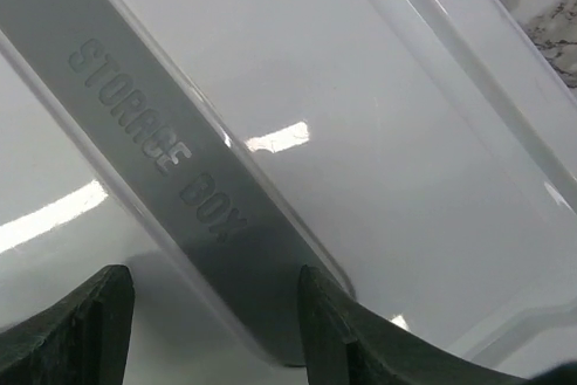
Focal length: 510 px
the white lid seen at [339, 39] horizontal side vs hand = right
fingertip plane to the white lid seen at [339, 39] (m) = 0.052
